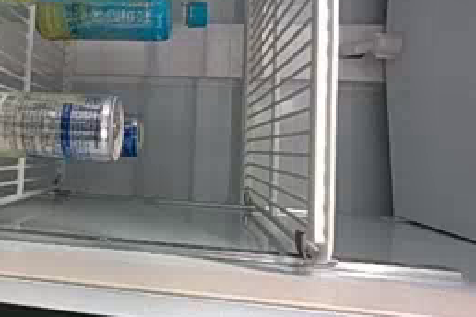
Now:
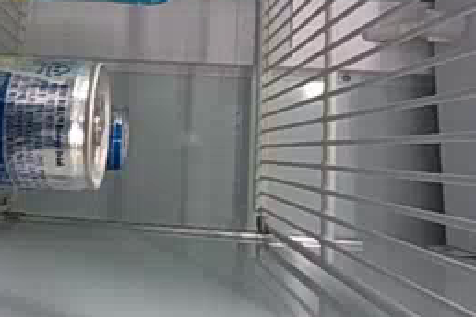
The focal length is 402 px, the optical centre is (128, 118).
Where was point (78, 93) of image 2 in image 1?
[105, 112]
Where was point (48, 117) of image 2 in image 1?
[91, 125]
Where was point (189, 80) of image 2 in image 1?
[194, 89]
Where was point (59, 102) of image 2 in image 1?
[96, 117]
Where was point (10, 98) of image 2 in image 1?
[72, 116]
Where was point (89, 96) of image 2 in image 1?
[110, 114]
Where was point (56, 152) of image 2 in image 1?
[94, 142]
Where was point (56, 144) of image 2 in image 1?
[94, 138]
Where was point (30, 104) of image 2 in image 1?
[82, 119]
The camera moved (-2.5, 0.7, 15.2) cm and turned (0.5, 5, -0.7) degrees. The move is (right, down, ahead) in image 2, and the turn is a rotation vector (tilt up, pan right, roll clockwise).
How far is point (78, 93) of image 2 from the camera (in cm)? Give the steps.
Match in image 1: (105, 112)
Lens distortion: small
Without the rotation = (105, 112) rotated by (-0.5, -5, 0.7) degrees = (70, 115)
Parallax in y = 115 - 93 = 22 px
Pixels from centre = 115 - 118 = -3 px
Depth = (focal length · move down - pixels from centre · move ahead) / parallax = (402 · 0.7 - (-3) · 15.2) / 22 = (281.4 - (-45.6)) / 22 = 327 / 22 = 14.9 cm
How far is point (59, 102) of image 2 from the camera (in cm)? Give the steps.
Match in image 1: (96, 117)
Lens distortion: small
Without the rotation = (96, 117) rotated by (-0.5, -5, 0.7) degrees = (60, 120)
Parallax in y = 120 - 102 = 18 px
Pixels from centre = 120 - 118 = 2 px
Depth = (focal length · move down - pixels from centre · move ahead) / parallax = (402 · 0.7 - 2 · 15.2) / 18 = (281.4 - 30.4) / 18 = 251 / 18 = 13.9 cm
